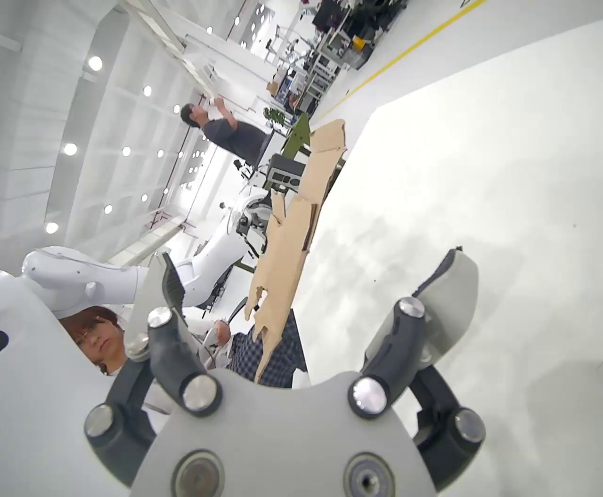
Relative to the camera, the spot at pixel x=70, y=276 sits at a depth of 41.1 centimeters.
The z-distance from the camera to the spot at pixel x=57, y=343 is 29.7 centimeters.
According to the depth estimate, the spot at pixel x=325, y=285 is 49.8 centimeters from the camera.
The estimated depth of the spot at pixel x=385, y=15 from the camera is 267.2 centimeters.
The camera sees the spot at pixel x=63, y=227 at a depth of 397.8 centimeters.
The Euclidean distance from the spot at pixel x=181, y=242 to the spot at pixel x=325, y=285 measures 664.1 centimeters.
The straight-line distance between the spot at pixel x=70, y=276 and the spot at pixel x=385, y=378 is 57.8 centimeters.
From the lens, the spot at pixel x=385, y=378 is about 6.1 centimeters away.
